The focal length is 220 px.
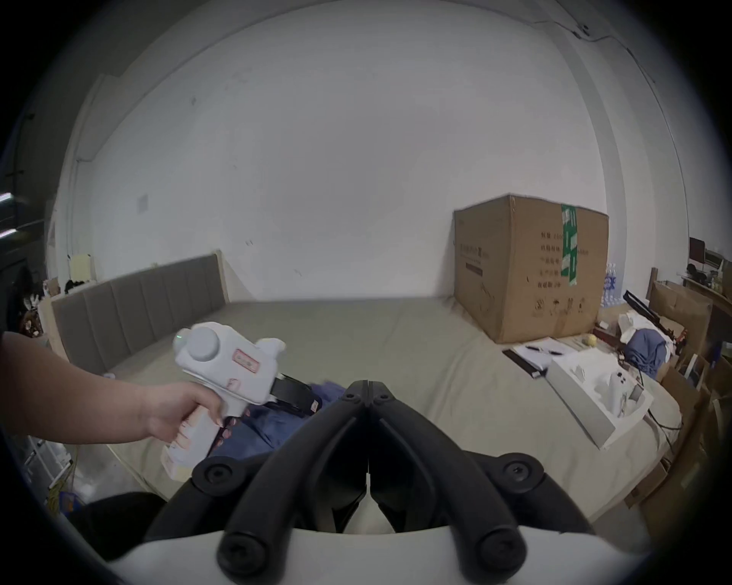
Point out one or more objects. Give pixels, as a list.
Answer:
- white open box (594, 395)
- shirt (273, 423)

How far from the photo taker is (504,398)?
1.307ft

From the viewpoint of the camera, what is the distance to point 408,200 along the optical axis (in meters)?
1.112

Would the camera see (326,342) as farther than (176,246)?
No

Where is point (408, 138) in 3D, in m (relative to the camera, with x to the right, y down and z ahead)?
(0.240, -0.870, 1.010)

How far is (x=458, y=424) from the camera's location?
0.355m

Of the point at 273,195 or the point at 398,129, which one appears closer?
the point at 398,129

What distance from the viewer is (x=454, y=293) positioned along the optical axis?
3.940ft

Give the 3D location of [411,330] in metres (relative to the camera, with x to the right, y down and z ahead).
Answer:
(0.176, 0.141, 0.802)

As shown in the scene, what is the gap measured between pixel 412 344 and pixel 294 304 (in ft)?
2.494

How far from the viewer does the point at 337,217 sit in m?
1.175

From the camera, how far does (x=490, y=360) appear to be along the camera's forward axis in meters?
0.555

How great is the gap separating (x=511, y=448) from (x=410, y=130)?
4.635 feet

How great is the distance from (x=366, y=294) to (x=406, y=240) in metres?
0.390

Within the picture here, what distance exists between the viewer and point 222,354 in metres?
0.224

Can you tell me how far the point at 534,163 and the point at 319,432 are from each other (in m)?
1.635

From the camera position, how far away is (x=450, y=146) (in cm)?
99.1

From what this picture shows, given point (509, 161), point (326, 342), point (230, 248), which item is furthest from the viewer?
point (230, 248)
